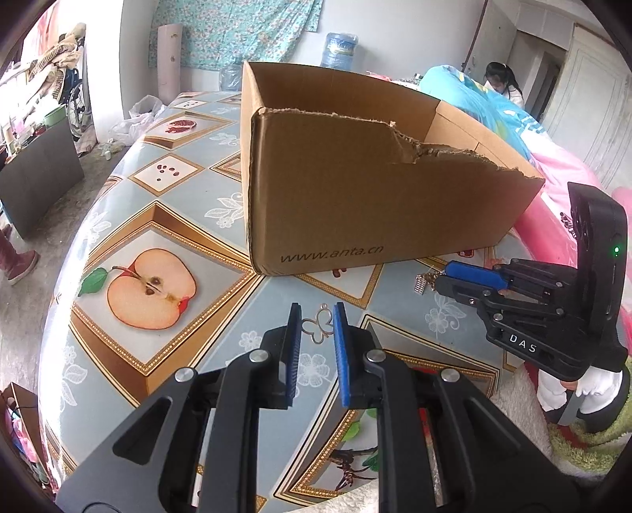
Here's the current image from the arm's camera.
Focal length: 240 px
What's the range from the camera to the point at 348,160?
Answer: I'd say 10.7 cm.
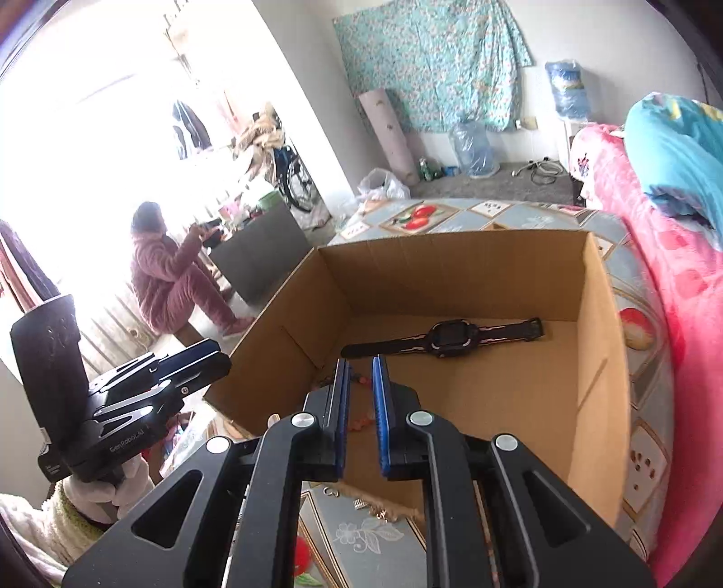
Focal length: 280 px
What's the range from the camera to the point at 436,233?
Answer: I'd say 24.9 cm.
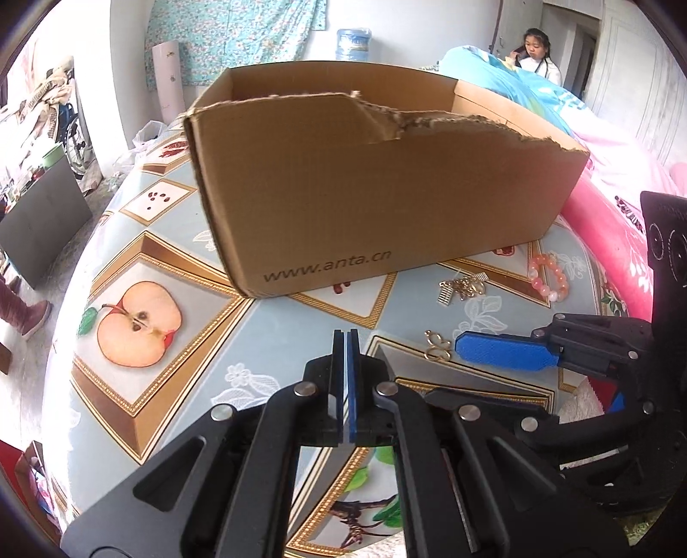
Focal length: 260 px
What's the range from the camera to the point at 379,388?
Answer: I'd say 7.9 cm.
